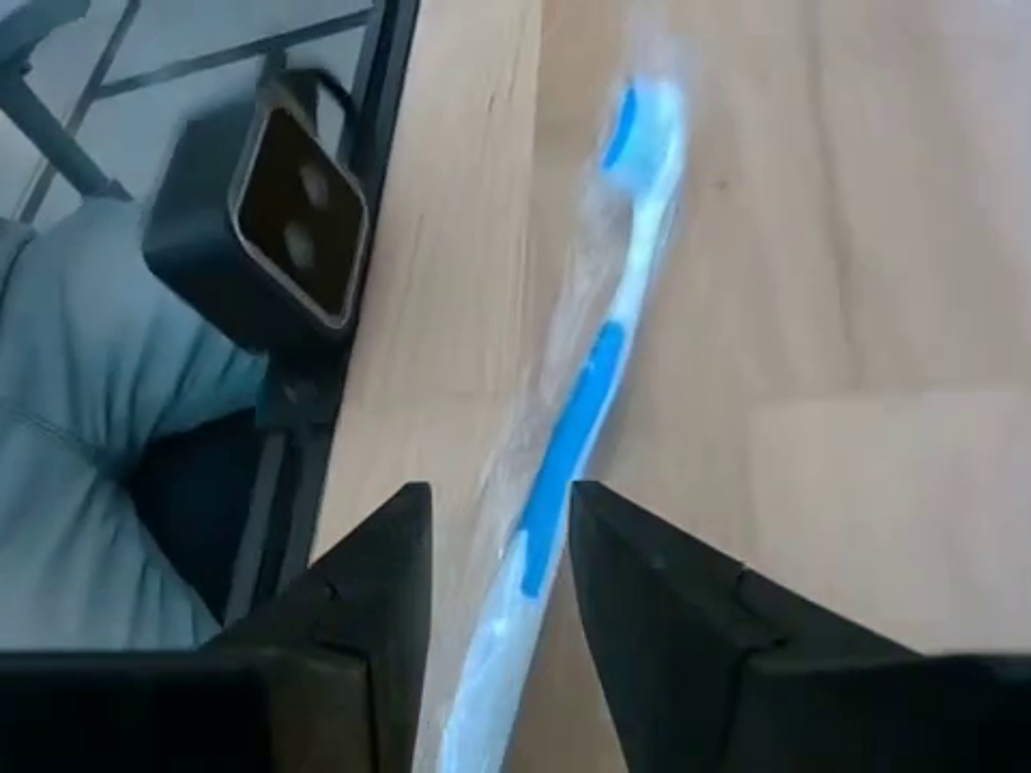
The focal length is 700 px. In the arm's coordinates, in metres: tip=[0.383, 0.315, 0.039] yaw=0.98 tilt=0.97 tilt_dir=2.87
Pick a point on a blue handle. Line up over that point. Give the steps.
Blue handle: at (568, 441)
Going straight down, the gripper lands at: (544, 553)
Gap right in the picture ≈ 0.006 m
Gap up in the picture ≈ 0.022 m
Picture right, in the arm's axes = (cos(yaw), sin(yaw)) = (cos(0.98), sin(0.98)) = (0.557, 0.830)
Picture up, in the arm's axes = (-sin(yaw), cos(yaw)) = (-0.830, 0.557)
Move = gap right · picture right + gap up · picture up = 0.006 · (0.557, 0.830) + 0.022 · (-0.830, 0.557) = (-0.015, 0.017) m
Target = tip + move = (0.383, 0.315) + (-0.015, 0.017) = (0.368, 0.332) m
Length of the move = √((-0.015)² + 0.017²) = 0.023 m
Lined up to begin with (within 0.02 m)? 0.023 ≥ 0.02, so no
